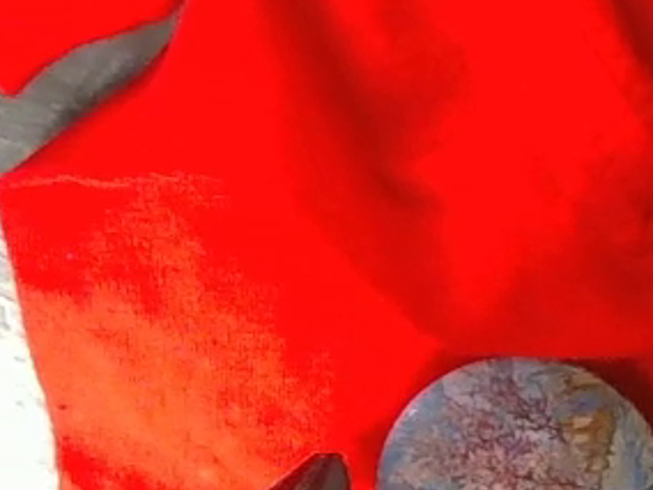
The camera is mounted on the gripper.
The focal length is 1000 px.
Question: Is the spot at pixel column 635, row 129 at a shallower depth than the spot at pixel column 136, row 274?
a) No b) Yes
Answer: b

Question: From the camera's point of view, which is nearer: the spot at pixel column 362, row 445 or the spot at pixel column 327, row 231?
a) the spot at pixel column 327, row 231 b) the spot at pixel column 362, row 445
Answer: a

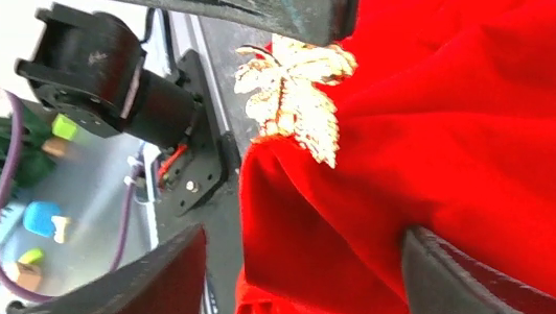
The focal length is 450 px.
Question: Is the spot at pixel column 401, row 182 at a shallower depth than the spot at pixel column 326, row 281?
a) Yes b) No
Answer: a

Question: From the camera's point of view, which is nearer: the spot at pixel column 4, row 20 or the spot at pixel column 361, row 113?
a) the spot at pixel column 361, row 113 b) the spot at pixel column 4, row 20
Answer: a

